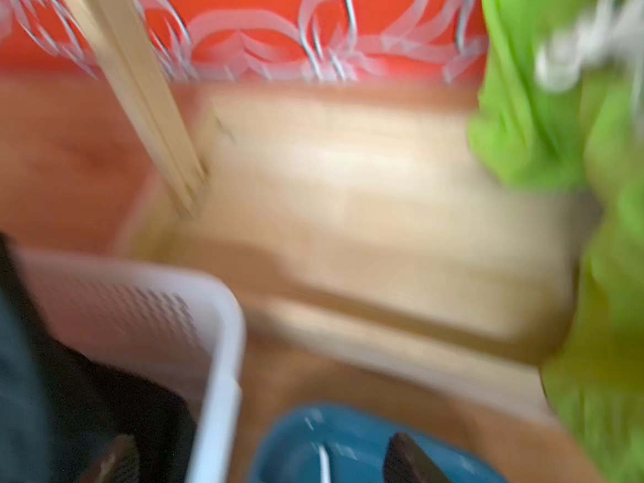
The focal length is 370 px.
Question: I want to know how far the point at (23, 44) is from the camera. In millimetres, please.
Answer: About 547 millimetres from the camera.

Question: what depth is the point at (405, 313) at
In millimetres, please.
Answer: Somewhere near 342 millimetres.

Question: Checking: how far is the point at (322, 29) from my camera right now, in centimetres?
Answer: I'd say 49.5 centimetres.

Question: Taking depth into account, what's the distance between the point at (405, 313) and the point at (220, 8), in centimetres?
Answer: About 43.8 centimetres, straight-line.

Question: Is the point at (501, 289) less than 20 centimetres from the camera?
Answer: no

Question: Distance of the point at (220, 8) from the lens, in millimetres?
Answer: Roughly 488 millimetres.

